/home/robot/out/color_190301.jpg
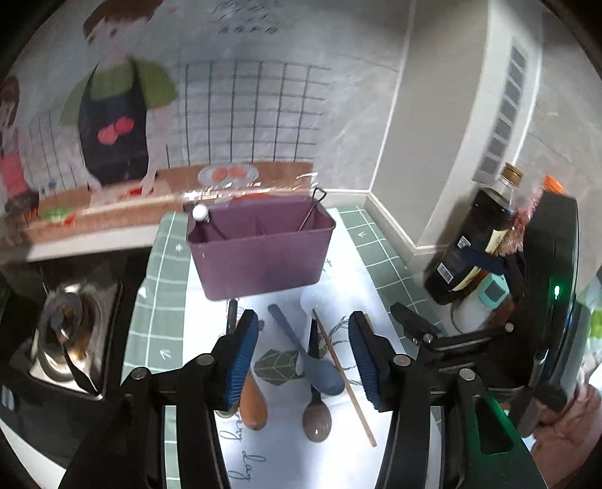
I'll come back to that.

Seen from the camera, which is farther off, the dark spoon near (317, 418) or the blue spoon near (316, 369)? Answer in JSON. {"value": "blue spoon"}
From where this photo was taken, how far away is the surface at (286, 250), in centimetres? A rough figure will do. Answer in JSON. {"value_cm": 29}
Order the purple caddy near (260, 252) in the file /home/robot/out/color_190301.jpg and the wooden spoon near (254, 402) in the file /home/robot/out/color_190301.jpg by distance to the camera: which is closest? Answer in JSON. {"value": "wooden spoon"}
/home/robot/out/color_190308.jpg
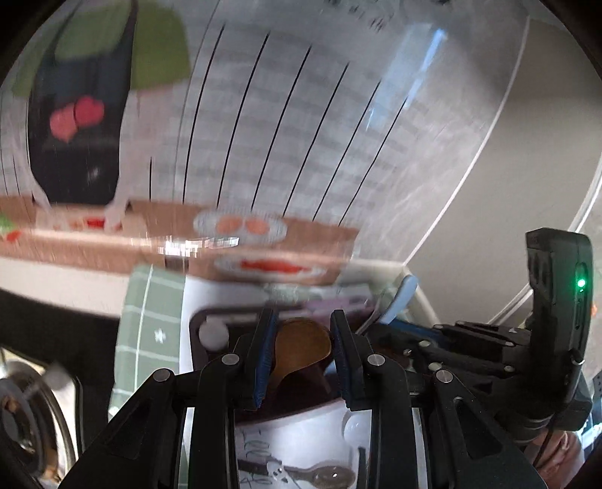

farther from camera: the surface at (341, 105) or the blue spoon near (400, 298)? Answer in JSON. {"value": "surface at (341, 105)"}
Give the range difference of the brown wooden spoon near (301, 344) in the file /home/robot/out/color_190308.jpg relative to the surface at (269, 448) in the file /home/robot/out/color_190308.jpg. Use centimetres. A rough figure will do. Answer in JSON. {"value_cm": -6}
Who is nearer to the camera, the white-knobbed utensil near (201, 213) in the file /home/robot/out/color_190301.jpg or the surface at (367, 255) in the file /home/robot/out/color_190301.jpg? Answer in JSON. {"value": "white-knobbed utensil near (201, 213) in the file /home/robot/out/color_190301.jpg"}
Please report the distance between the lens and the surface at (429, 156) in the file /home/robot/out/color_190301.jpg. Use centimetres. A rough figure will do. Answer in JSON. {"value_cm": 32}
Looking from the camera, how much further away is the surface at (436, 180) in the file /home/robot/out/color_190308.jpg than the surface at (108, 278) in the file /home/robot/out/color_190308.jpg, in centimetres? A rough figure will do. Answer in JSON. {"value_cm": 6}
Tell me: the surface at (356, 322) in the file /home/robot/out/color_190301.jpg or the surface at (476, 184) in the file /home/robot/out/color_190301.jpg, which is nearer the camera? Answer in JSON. {"value": "surface at (356, 322) in the file /home/robot/out/color_190301.jpg"}
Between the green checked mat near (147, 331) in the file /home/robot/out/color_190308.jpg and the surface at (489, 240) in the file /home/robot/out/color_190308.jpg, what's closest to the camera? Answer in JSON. {"value": "green checked mat near (147, 331) in the file /home/robot/out/color_190308.jpg"}
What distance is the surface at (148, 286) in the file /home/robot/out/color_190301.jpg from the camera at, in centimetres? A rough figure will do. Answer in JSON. {"value_cm": 29}
